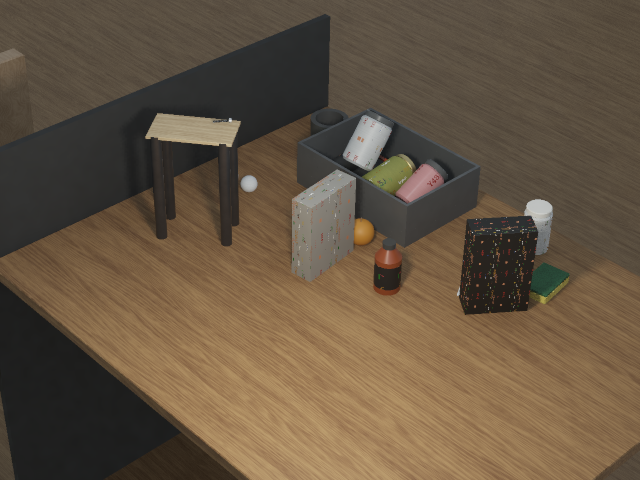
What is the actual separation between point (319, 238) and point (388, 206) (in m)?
0.229

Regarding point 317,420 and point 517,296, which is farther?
point 517,296

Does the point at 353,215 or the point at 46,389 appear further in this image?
the point at 46,389

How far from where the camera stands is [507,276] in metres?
2.898

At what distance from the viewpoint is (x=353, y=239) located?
122.71 inches

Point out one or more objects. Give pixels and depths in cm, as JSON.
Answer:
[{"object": "bottle", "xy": [387, 268], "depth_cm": 295.5}, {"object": "box", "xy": [323, 225], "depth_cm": 298.4}]

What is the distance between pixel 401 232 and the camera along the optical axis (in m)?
3.135

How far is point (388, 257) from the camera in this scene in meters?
2.948

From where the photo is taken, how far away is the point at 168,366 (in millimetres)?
2792

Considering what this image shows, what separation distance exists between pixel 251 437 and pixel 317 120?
119.2 centimetres

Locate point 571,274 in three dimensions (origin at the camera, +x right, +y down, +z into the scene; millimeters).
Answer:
(586, 80, 3077)

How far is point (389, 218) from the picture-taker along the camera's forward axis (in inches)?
123.94

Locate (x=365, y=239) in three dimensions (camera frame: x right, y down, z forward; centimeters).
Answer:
(10.8, -0.1, 312.3)

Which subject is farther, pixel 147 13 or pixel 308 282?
pixel 147 13

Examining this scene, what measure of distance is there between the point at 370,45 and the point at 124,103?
2886 millimetres

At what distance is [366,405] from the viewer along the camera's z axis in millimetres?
2705

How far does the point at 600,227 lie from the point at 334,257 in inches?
77.83

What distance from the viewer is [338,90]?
18.288 ft
